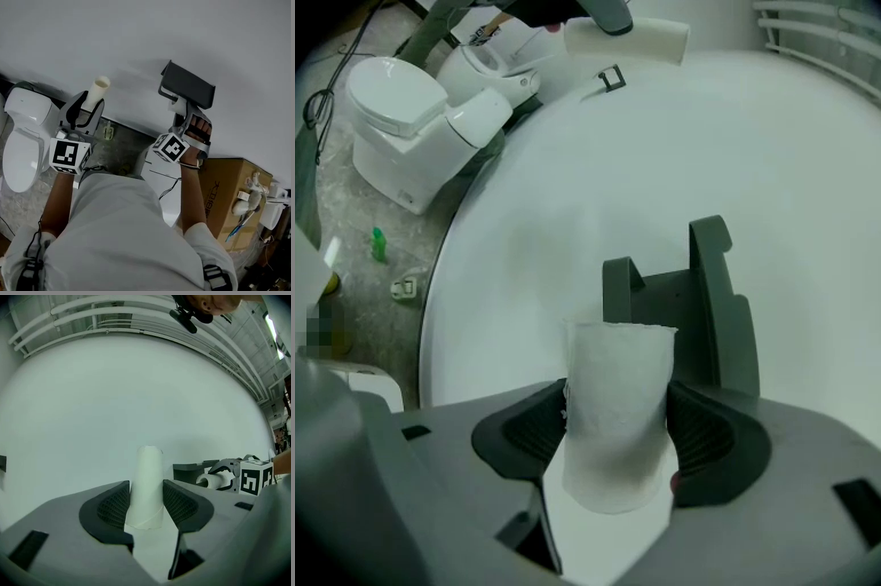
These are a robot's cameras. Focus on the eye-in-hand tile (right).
From the viewpoint of this photo, the holder at pixel (699, 302) is 16 cm away.
Measured from the camera, point (681, 186) is 21 cm away.
From where the picture was taken, the toilet paper roll at pixel (619, 391) is about 9 cm away.
Along the camera's viewing axis, point (490, 264) is 41 cm out.
Measured point to point, point (685, 251) and the toilet paper roll at pixel (619, 391) are 17 cm apart.
The camera is separated from point (483, 298) by 39 cm.
